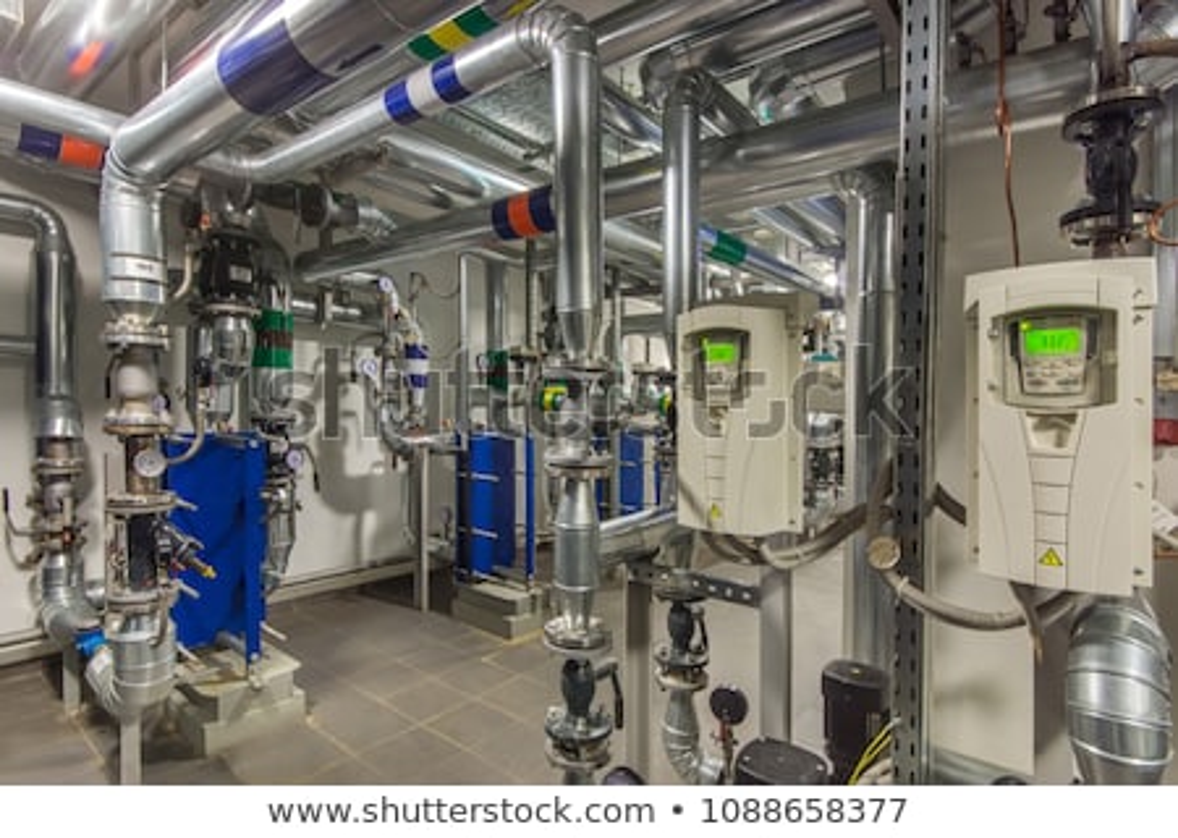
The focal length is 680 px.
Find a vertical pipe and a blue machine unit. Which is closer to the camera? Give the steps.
Vertical pipe: pixel (865, 381), depth ≈ 179.3 cm
Blue machine unit: pixel (223, 538), depth ≈ 248.9 cm
Comparison: 179.3 < 248.9
Closer to the camera: vertical pipe
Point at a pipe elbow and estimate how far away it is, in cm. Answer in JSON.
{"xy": [687, 742], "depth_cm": 153.6}
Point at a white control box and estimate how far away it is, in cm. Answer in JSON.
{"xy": [1061, 422], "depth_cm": 98.1}
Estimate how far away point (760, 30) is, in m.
1.664
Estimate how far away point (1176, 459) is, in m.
1.328
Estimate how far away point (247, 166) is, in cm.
226.7
